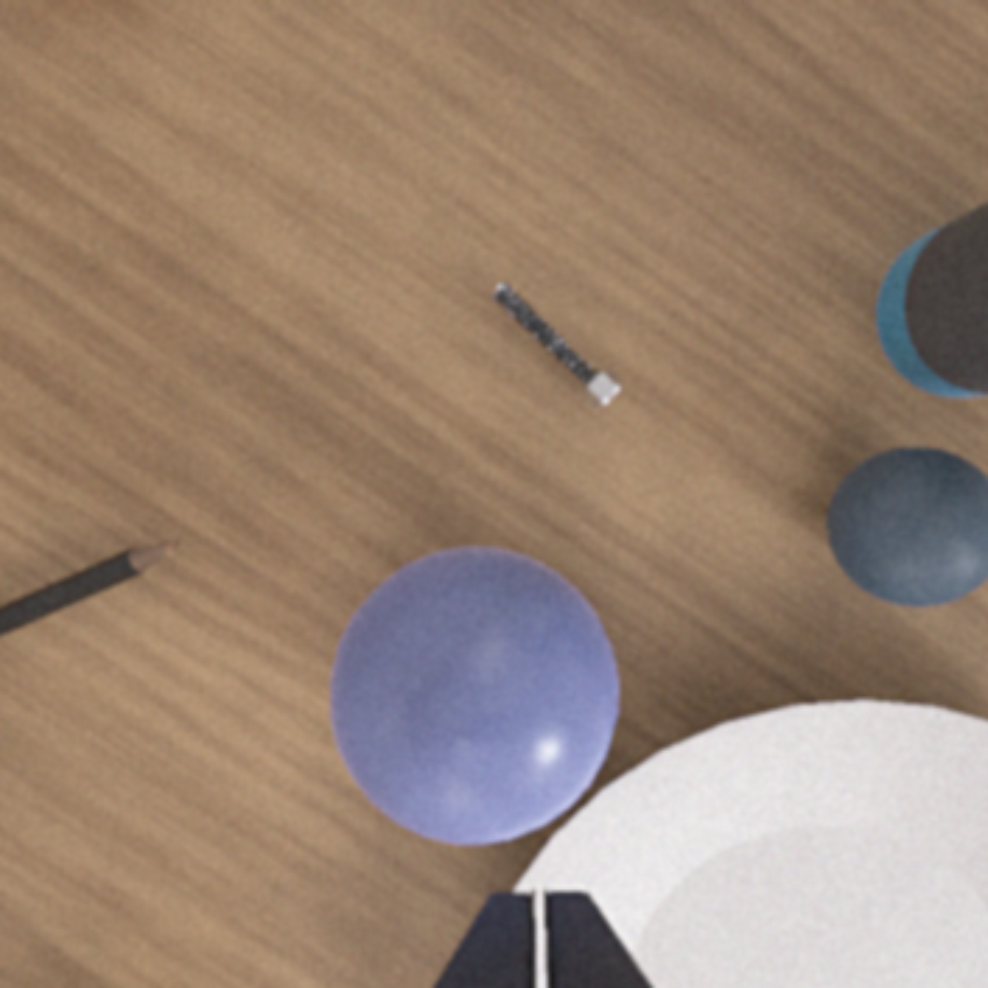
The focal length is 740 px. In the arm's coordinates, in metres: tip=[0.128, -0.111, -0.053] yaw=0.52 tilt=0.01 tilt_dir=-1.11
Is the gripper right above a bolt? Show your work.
Bolt: at (544, 331)
Where the gripper would land: (537, 798)
Gap right in the picture: about 0.005 m
Gap up in the picture: about 0.100 m
Picture right, in the arm's axes = (cos(yaw), sin(yaw)) = (cos(0.52), sin(0.52)) = (0.868, 0.497)
Picture up, in the arm's axes = (-sin(yaw), cos(yaw)) = (-0.497, 0.868)
Move = gap right * picture right + gap up * picture up = 0.005 * (0.868, 0.497) + 0.100 * (-0.497, 0.868) = (-0.045, 0.089) m
Goal = tip + move = (0.128, -0.111) + (-0.045, 0.089) = (0.083, -0.022) m
Distance to move = sqrt((-0.045)^2 + 0.089^2) = 0.100 m
Lined up (within 0.02 m)? 0.100 >= 0.02, so no
